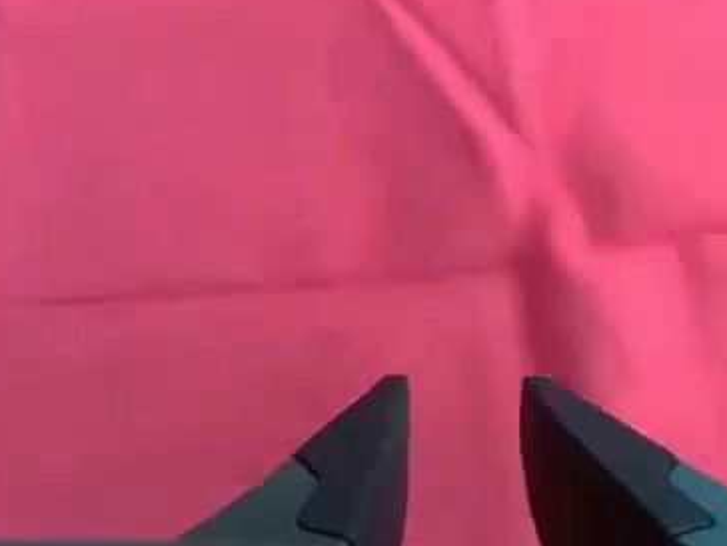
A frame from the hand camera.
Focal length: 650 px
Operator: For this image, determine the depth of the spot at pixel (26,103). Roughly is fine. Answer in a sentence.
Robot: The spot at pixel (26,103) is at a depth of 6 inches.
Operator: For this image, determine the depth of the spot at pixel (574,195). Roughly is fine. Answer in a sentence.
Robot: The spot at pixel (574,195) is at a depth of 6 inches.
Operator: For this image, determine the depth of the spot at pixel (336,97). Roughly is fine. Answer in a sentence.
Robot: The spot at pixel (336,97) is at a depth of 6 inches.
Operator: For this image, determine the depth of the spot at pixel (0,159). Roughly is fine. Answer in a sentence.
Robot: The spot at pixel (0,159) is at a depth of 6 inches.
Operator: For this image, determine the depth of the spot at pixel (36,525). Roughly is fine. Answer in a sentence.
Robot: The spot at pixel (36,525) is at a depth of 5 inches.
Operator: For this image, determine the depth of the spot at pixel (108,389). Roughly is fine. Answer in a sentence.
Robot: The spot at pixel (108,389) is at a depth of 6 inches.
